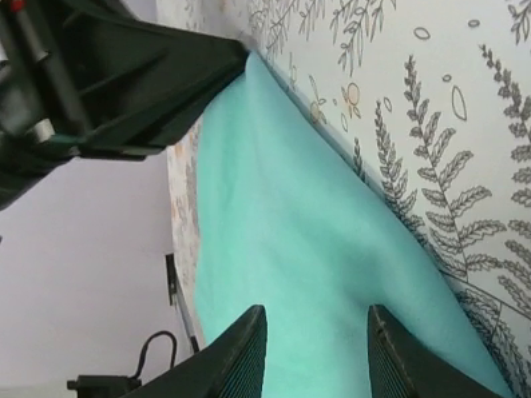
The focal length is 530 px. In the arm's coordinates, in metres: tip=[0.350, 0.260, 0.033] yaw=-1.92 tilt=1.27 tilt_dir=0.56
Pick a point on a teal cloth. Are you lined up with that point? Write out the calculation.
Teal cloth: at (301, 242)
Spot straight below the gripper: (359, 309)
Offset right in the image ≈ -0.035 m
Offset up in the image ≈ 0.013 m
Image right, in the arm's axes = (cos(yaw), sin(yaw)) = (cos(-1.92), sin(-1.92)) = (-0.342, -0.940)
Image up, in the arm's axes = (-sin(yaw), cos(yaw)) = (0.940, -0.342)
Move = offset right · image right + offset up · image up = -0.035 · (-0.342, -0.940) + 0.013 · (0.940, -0.342) = (0.024, 0.028) m
Goal = tip + move = (0.350, 0.260) + (0.024, 0.028) = (0.374, 0.288) m
Length of the move = √(0.024² + 0.028²) = 0.037 m
Lined up (within 0.02 m)? 0.037 ≥ 0.02, so no
